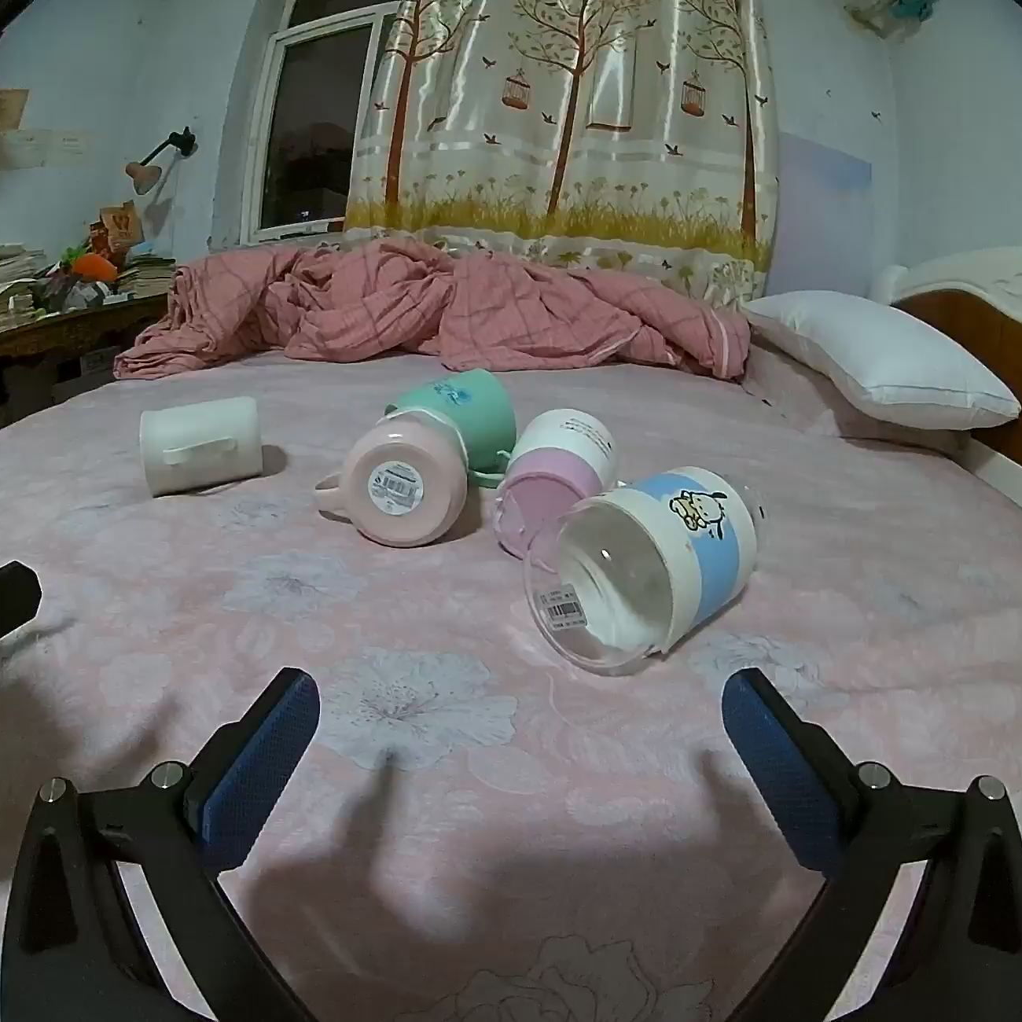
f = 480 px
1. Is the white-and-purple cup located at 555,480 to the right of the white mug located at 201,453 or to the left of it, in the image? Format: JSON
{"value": "right"}
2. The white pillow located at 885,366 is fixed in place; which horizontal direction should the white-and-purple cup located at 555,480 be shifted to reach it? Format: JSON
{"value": "right"}
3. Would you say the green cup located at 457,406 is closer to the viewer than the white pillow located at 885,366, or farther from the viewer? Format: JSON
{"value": "closer"}
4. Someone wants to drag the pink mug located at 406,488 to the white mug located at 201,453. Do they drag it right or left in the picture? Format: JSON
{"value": "left"}
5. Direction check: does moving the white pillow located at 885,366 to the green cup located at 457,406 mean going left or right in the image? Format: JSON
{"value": "left"}
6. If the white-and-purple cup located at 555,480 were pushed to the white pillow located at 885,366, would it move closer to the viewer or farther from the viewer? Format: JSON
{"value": "farther"}
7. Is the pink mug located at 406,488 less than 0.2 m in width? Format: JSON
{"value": true}
